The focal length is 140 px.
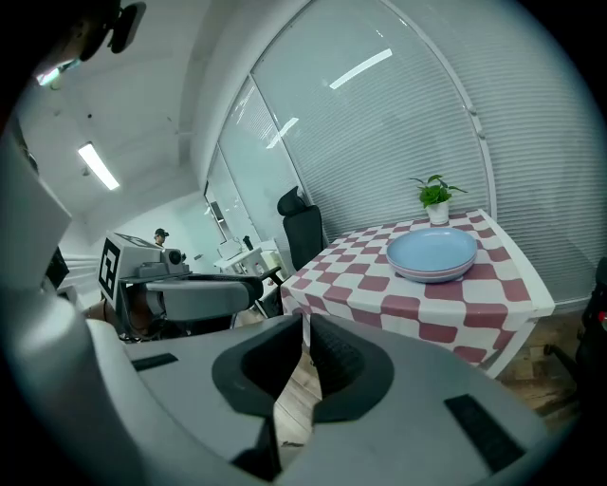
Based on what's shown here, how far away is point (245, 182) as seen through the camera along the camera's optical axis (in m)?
1.572

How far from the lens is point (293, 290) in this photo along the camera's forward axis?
0.544 metres

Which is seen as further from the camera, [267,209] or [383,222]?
[267,209]

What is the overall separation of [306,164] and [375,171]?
494mm

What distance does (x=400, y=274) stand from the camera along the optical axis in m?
0.352

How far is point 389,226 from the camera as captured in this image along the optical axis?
0.732 metres

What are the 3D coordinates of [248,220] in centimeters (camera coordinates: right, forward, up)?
(-80.2, 191.1, 31.4)

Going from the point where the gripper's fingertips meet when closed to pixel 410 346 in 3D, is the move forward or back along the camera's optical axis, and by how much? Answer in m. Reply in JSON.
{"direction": "back", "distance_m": 0.058}

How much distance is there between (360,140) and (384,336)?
0.910m

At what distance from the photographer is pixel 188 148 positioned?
2443 millimetres

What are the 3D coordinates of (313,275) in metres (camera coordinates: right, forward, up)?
(0.034, 0.578, -0.135)

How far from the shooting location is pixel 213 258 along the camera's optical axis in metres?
3.160

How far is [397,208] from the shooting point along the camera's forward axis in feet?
2.353

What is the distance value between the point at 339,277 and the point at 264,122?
1.335 meters

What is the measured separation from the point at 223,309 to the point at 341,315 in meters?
0.390

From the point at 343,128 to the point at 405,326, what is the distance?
95.9cm

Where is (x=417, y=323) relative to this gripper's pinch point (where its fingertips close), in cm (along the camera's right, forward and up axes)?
(24.8, 12.9, -11.9)

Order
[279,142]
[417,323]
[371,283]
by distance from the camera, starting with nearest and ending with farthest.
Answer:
[417,323] < [371,283] < [279,142]

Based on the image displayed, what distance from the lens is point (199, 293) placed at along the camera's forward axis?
87 millimetres

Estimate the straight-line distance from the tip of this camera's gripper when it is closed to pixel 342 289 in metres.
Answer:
0.339

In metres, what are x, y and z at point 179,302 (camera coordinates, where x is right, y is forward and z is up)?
(-0.091, 0.080, -0.043)

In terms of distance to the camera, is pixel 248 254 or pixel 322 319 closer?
pixel 322 319

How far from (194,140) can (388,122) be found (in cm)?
336.8

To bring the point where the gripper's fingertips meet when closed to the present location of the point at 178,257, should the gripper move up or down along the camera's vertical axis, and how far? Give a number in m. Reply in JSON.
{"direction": "up", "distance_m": 0.035}

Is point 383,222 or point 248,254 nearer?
point 383,222

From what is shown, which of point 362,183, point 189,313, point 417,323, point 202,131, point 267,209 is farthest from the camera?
point 202,131

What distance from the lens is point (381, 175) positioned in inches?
27.31
